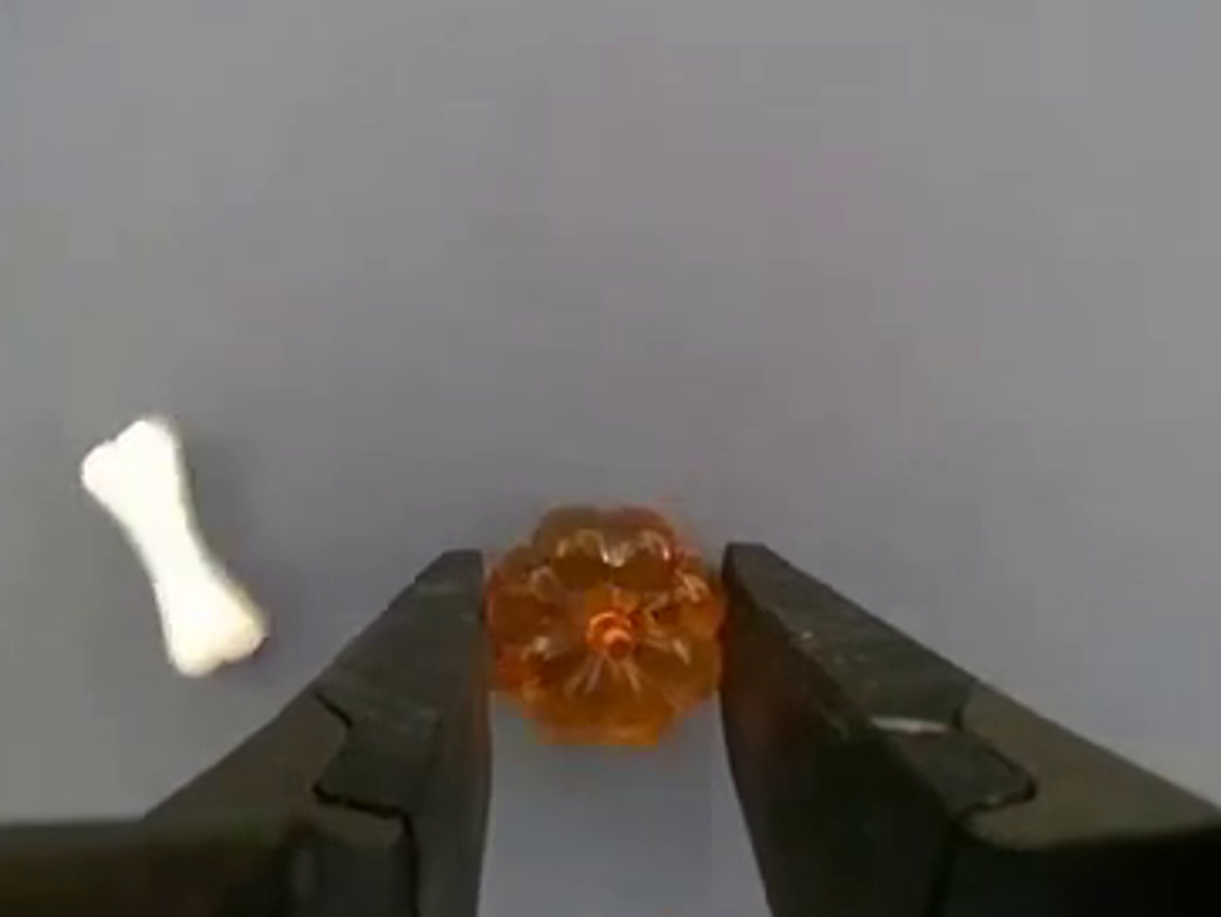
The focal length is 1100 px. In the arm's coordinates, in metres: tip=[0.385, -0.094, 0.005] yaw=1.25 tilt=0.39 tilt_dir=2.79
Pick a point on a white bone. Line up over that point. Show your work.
White bone: pixel (173, 544)
Spot straight below the gripper: (594, 617)
Gap right in the image ≈ -0.041 m
Gap up in the image ≈ 0.007 m
Image right, in the arm's axes = (cos(yaw), sin(yaw)) = (cos(1.25), sin(1.25)) = (0.315, 0.949)
Image up, in the arm's axes = (-sin(yaw), cos(yaw)) = (-0.949, 0.315)
Move = gap right * image right + gap up * image up = -0.041 * (0.315, 0.949) + 0.007 * (-0.949, 0.315) = (-0.020, -0.037) m
Target = tip + move = (0.385, -0.094) + (-0.020, -0.037) = (0.365, -0.131) m
Length of the move = sqrt((-0.020)^2 + (-0.037)^2) = 0.042 m
Lined up already (within 0.02 m)? 0.042 >= 0.02, so no
